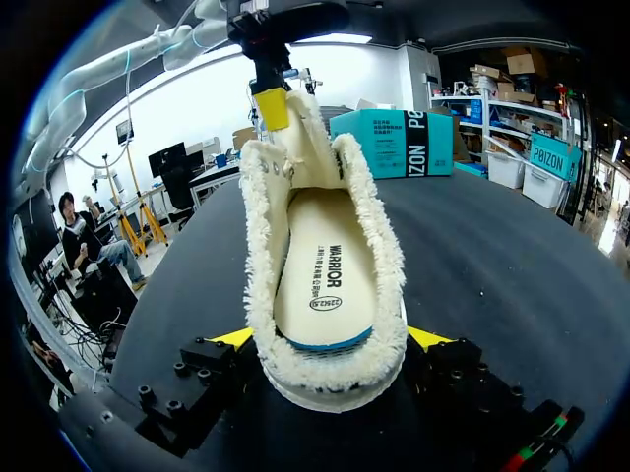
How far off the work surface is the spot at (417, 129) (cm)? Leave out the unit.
10.7
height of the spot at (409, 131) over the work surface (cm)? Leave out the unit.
10.1
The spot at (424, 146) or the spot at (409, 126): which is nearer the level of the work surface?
spot at (424, 146)
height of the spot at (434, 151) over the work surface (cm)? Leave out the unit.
6.0
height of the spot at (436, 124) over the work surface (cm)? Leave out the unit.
12.3
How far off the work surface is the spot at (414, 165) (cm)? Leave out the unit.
2.6
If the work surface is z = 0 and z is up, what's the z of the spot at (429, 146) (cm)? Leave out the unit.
7.0
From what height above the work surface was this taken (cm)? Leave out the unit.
10.8
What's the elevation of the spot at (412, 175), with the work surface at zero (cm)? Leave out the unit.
0.0
